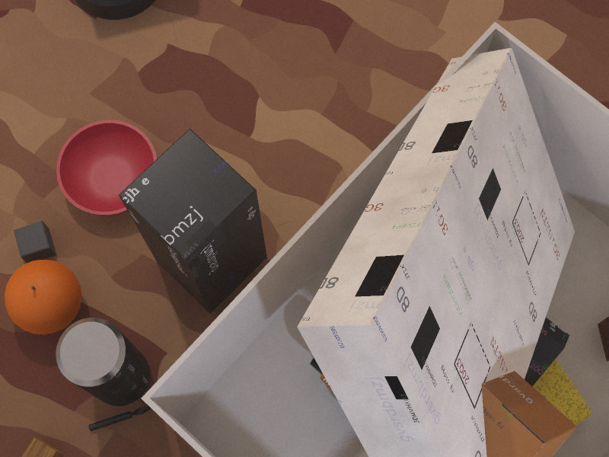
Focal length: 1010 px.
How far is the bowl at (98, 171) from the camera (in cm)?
92.7
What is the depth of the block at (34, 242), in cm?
92.3
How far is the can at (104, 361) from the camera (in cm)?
76.5
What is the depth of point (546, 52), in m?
0.981
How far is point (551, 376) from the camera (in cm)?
85.1
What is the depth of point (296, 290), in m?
0.897
